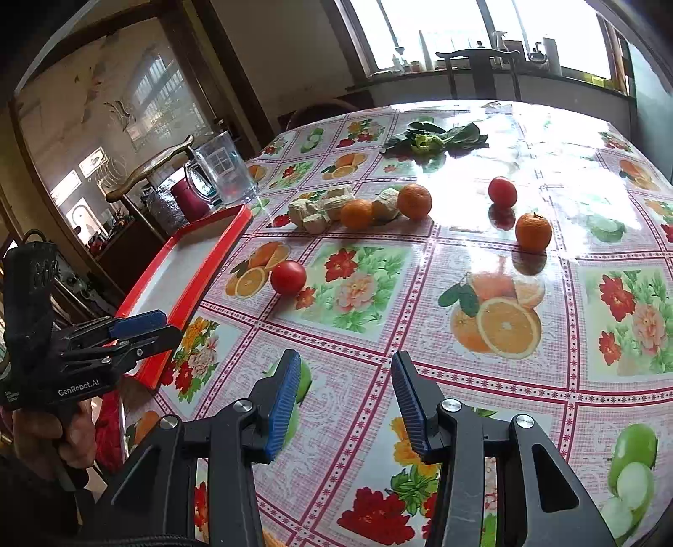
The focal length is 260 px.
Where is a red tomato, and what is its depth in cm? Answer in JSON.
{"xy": [288, 276], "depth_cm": 22.0}
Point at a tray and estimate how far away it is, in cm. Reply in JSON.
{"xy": [173, 282], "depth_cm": 35.4}
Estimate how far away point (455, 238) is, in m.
0.22
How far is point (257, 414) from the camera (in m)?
0.07
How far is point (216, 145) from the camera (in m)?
0.38
